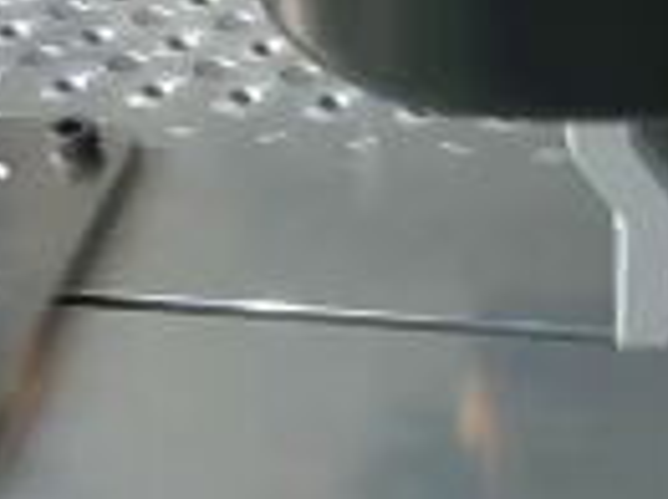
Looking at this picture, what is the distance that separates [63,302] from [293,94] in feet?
0.253

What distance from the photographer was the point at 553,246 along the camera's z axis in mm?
305

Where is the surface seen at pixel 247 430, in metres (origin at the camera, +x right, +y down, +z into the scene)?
(-0.015, 0.031, 0.275)

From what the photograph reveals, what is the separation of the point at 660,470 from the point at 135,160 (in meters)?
0.137

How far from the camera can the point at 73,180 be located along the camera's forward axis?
0.327 metres

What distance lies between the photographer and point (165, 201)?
32.7 cm

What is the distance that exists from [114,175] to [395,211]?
0.058 metres

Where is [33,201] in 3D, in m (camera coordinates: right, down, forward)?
(-0.059, -0.010, 0.323)

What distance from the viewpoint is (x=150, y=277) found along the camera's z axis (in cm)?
30.8

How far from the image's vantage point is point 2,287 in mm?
304

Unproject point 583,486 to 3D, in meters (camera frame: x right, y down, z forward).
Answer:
(0.042, 0.040, 0.257)

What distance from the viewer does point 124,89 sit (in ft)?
1.177

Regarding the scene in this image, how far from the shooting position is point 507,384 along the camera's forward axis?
0.277 metres

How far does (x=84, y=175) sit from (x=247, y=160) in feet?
0.109

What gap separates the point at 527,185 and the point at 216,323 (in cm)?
7.2

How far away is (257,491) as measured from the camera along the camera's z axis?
26.3cm

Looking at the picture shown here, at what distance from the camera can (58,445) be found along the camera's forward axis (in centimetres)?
27.6
